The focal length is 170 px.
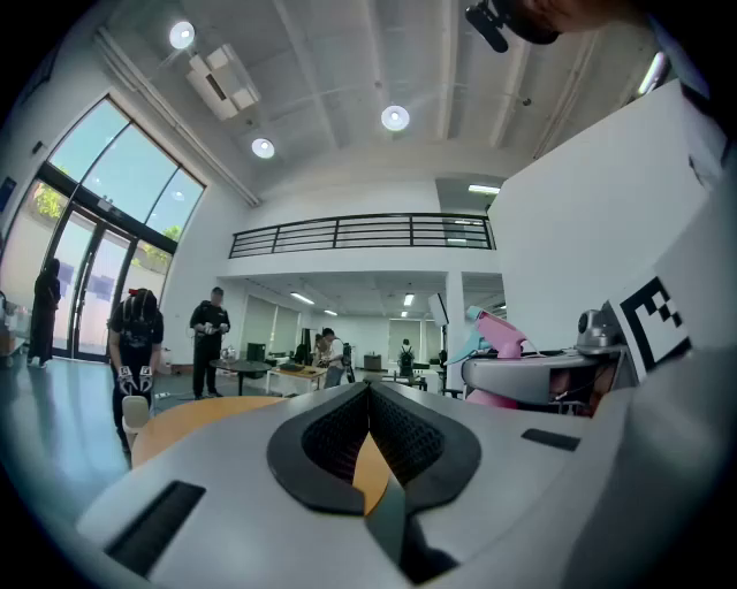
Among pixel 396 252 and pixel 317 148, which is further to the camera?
pixel 317 148

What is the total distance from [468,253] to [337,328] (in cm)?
504.1

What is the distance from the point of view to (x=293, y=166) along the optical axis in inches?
129.00

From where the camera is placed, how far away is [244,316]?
12.290ft

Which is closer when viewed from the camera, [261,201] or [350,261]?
[350,261]

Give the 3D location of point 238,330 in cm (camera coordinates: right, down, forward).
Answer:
(-304.6, 79.6, 352.6)

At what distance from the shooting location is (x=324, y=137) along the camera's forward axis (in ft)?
9.120

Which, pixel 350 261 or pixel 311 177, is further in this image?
pixel 311 177

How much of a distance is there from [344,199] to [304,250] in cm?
128.7

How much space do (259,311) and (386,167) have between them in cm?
458.6

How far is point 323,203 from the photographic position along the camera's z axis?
313.8cm

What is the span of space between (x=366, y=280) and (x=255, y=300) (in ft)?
10.217

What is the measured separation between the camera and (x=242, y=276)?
9.529ft

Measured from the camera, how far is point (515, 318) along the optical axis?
1816mm

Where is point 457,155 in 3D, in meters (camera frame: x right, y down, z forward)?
(1.782, -2.817, 2.666)

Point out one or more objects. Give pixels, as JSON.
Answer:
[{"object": "bottle", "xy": [496, 335]}]

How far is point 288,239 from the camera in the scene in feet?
9.901

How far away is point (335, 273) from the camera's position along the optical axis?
2579 mm
